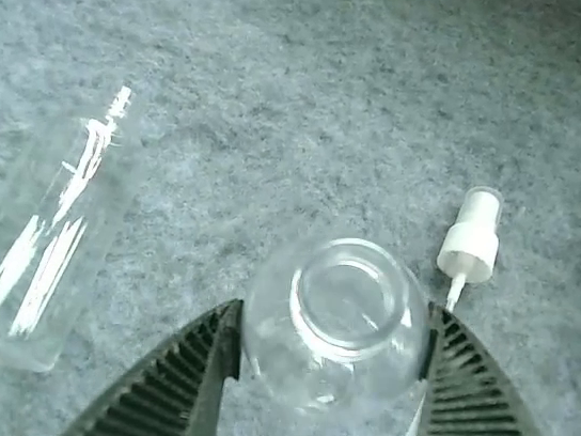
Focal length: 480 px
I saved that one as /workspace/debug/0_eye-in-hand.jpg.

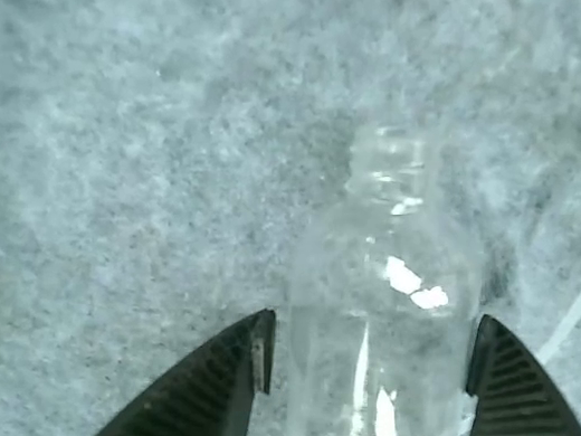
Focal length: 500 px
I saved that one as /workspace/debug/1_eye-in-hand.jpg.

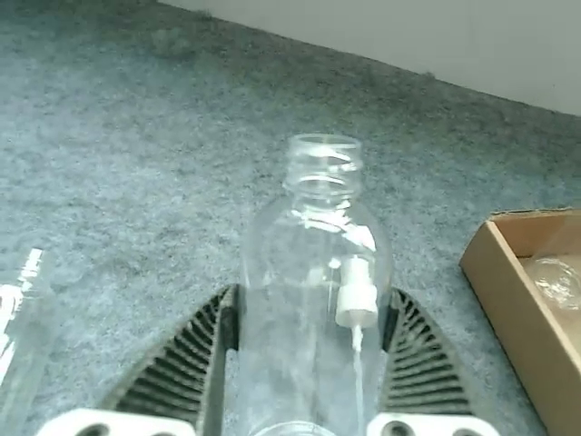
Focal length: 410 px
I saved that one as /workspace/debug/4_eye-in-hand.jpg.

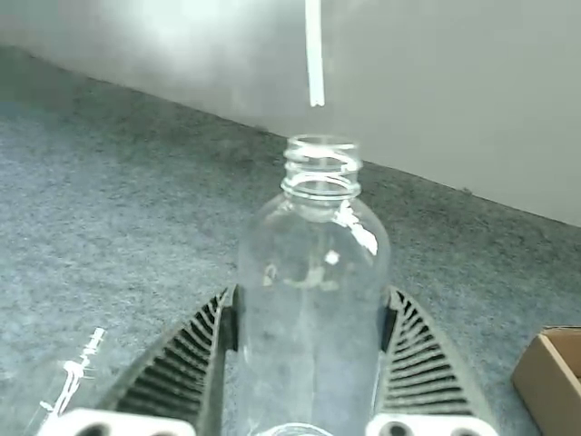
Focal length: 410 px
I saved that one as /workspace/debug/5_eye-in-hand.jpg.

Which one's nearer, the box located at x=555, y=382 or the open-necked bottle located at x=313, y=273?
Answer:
The open-necked bottle
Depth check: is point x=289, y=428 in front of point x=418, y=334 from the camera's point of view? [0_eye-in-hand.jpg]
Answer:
No
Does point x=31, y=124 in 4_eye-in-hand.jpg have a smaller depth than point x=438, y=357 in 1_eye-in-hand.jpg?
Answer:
No
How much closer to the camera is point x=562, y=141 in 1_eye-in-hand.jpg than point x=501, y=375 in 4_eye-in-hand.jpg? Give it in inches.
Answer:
3.8 inches
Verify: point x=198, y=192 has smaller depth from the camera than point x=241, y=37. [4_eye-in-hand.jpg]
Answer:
Yes
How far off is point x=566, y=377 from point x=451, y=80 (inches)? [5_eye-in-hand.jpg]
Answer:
~11.2 inches
